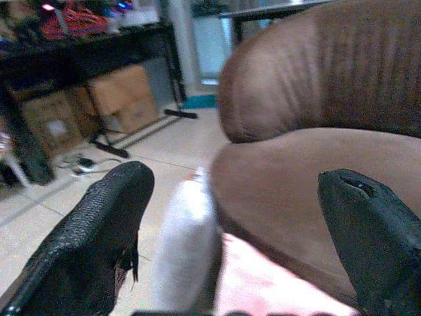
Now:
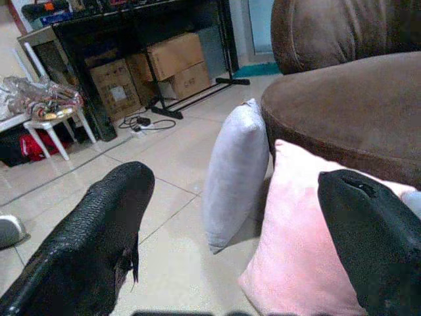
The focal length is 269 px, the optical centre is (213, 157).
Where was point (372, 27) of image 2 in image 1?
[307, 105]
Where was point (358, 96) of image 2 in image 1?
[300, 198]
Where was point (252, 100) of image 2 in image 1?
[201, 170]
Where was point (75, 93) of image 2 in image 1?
[5, 135]
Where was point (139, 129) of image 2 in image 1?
[82, 172]
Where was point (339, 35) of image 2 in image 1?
[279, 110]
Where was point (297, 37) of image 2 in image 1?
[242, 113]
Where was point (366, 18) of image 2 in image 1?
[302, 97]
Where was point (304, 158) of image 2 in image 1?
[253, 260]
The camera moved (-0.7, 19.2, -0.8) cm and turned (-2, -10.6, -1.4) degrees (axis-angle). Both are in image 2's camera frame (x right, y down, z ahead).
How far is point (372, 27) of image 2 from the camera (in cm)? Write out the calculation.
Same point in image 1: (307, 105)
Lens distortion: small
Without the rotation = (307, 105) rotated by (2, 10.6, 1.4) degrees = (370, 93)
Disparity in y = 93 - 27 = 66 px
Pixels from centre = 93 - 157 = -64 px
Depth = (focal length × move down - pixels from centre × move ahead) / disparity = (269 × 19.2 - (-64) × (-0.8)) / 66 = (5164.8 - 51.2) / 66 = 5113.6 / 66 = 77.5 cm
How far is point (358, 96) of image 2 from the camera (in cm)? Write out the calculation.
Same point in image 1: (300, 198)
Lens distortion: small
Without the rotation = (300, 198) rotated by (2, 10.6, 1.4) degrees = (358, 194)
Disparity in y = 194 - 96 = 98 px
Pixels from centre = 194 - 157 = 37 px
Depth = (focal length × move down - pixels from centre × move ahead) / disparity = (269 × 19.2 - 37 × (-0.8)) / 98 = (5164.8 - (-29.6)) / 98 = 5194.4 / 98 = 53.0 cm
